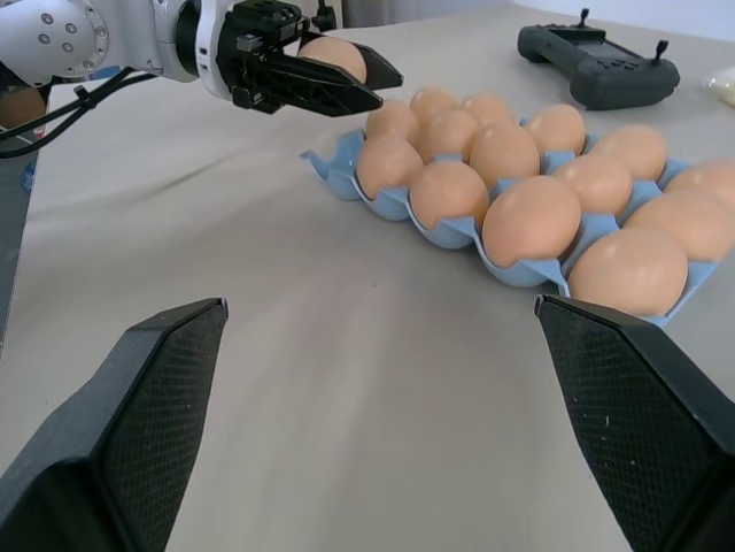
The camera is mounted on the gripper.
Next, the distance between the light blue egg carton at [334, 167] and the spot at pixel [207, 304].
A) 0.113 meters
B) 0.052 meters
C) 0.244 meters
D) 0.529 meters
C
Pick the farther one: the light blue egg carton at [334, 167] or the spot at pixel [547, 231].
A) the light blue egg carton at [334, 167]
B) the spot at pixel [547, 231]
A
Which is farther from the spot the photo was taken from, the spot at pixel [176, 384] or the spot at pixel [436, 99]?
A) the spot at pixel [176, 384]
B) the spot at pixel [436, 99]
B
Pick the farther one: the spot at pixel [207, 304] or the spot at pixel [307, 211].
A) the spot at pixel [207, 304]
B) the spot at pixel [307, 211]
B
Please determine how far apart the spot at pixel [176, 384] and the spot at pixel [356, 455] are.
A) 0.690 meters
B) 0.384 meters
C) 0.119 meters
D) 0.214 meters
C
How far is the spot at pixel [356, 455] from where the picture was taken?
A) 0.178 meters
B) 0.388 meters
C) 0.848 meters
A
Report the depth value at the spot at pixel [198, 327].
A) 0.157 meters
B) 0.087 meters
B
